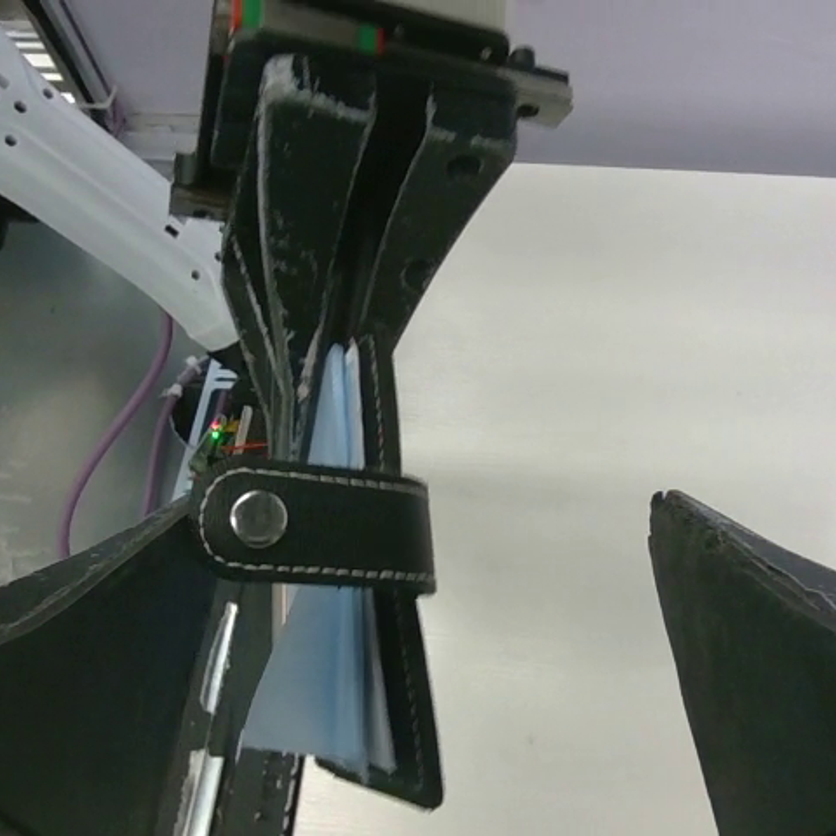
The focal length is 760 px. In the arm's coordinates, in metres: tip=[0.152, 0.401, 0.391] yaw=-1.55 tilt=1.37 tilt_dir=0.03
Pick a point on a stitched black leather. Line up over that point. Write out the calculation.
Stitched black leather: at (354, 544)
Where the gripper would land: (432, 505)
Offset right in the image ≈ -0.013 m
Offset up in the image ≈ -0.012 m
Image right, in the arm's axes = (cos(yaw), sin(yaw)) = (cos(-1.55), sin(-1.55)) = (0.021, -1.000)
Image up, in the arm's axes = (-sin(yaw), cos(yaw)) = (1.000, 0.021)
Move = offset right * image right + offset up * image up = -0.013 * (0.021, -1.000) + (-0.012) * (1.000, 0.021) = (-0.012, 0.013) m
Goal = tip + move = (0.152, 0.401) + (-0.012, 0.013) = (0.140, 0.414) m
Length of the move = sqrt((-0.012)^2 + 0.013^2) = 0.018 m
Lined up before the move (within 0.02 m)? 0.018 < 0.02, so yes
